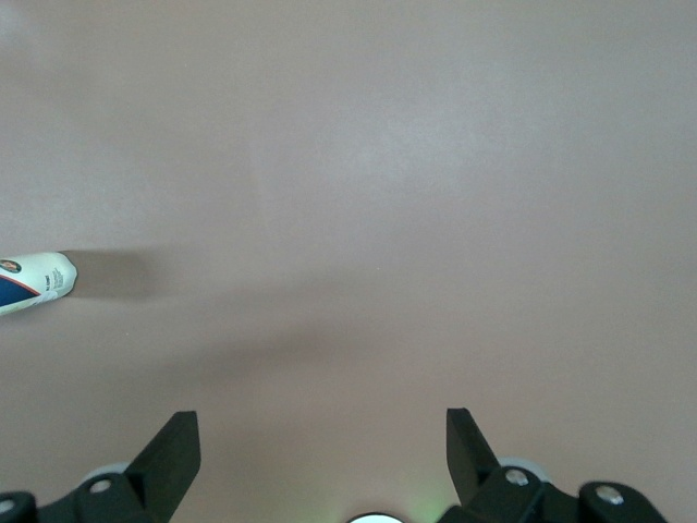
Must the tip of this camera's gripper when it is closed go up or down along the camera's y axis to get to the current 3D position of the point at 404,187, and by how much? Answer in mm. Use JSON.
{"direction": "up", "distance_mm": 173}

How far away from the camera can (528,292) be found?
658 mm

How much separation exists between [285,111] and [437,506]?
68.8 centimetres

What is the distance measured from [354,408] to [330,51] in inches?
21.62

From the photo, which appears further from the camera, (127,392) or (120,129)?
(127,392)

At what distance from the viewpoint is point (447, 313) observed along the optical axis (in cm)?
66.3

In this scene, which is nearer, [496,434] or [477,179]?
[477,179]

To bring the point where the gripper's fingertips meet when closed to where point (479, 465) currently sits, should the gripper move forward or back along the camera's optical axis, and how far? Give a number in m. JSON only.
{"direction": "back", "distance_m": 0.049}

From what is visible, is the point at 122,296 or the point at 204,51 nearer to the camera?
the point at 204,51

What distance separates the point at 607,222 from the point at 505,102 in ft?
0.790

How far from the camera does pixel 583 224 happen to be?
642 millimetres

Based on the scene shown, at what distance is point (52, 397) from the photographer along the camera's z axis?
683 mm

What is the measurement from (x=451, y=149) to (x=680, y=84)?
1.125 ft

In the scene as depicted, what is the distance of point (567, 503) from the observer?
0.331ft

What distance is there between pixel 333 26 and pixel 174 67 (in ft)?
0.785

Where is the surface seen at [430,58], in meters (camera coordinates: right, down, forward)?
(0.115, -0.297, 0.608)

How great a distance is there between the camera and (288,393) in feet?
2.242

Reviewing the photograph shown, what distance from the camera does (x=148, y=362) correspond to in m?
0.676

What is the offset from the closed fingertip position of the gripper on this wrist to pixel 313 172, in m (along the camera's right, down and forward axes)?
(-0.046, -0.195, 0.469)

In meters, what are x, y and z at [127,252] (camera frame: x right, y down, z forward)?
(-0.347, -0.017, 0.651)

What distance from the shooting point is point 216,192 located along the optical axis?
2.090ft

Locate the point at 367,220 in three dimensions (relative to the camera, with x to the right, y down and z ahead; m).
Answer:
(0.025, -0.065, 0.642)

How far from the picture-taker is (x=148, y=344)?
672mm

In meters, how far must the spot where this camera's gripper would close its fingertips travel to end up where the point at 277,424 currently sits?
0.577

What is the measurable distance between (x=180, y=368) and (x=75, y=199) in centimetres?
30.7
